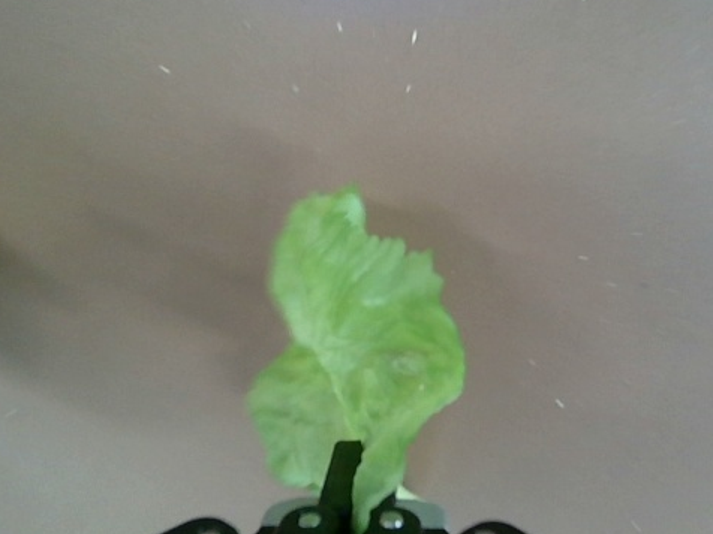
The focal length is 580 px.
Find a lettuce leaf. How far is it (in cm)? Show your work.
Position in the image: (358, 355)
Edge pixels: (269, 465), (408, 251)
Apparent size = √((408 − 269)² + (465 − 251)²) = 255 px
Actual size ≈ 7.6 cm
Distance = focal length × actual size / apparent size = 580 × 7.6 / 255 = 17.3 cm
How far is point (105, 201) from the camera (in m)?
0.208
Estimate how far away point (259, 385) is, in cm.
16.7
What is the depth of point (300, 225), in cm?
15.4
